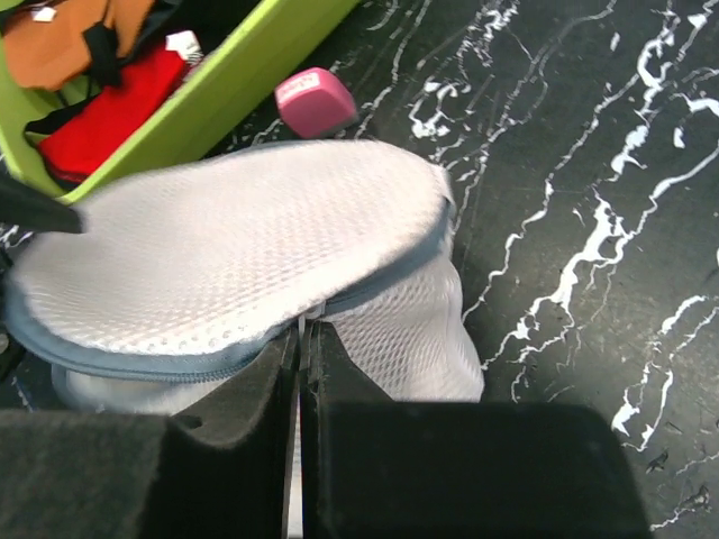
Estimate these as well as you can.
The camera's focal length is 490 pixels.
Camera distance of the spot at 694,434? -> Somewhere near 9.7 in.
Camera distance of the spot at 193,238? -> Somewhere near 6.8 in.
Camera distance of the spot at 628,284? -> Somewhere near 10.5 in.
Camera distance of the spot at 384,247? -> Somewhere near 5.9 in.
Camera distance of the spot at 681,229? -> Somewhere near 10.3 in.
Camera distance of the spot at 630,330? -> Somewhere near 10.3 in.
